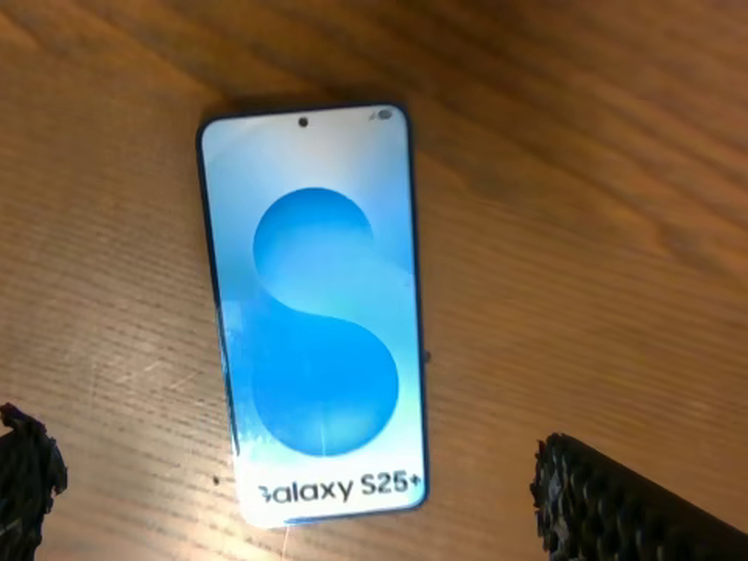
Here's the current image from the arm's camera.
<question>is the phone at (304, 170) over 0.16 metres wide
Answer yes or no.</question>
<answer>no</answer>
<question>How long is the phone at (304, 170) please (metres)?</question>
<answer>0.155 metres</answer>
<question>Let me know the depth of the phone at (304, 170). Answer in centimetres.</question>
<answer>17.6 centimetres</answer>
